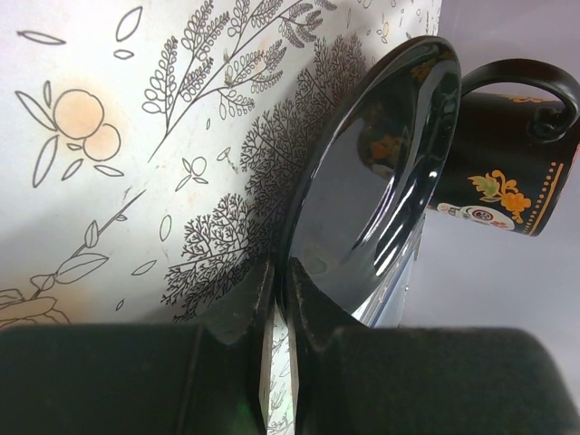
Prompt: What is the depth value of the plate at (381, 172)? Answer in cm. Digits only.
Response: 20.0

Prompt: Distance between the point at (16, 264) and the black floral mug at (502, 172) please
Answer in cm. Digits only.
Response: 28.1

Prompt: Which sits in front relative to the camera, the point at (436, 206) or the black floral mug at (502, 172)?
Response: black floral mug at (502, 172)

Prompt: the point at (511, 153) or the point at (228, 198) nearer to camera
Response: point at (228, 198)

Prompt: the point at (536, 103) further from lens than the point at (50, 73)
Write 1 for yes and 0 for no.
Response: 1

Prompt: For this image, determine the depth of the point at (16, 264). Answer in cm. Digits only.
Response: 6.9

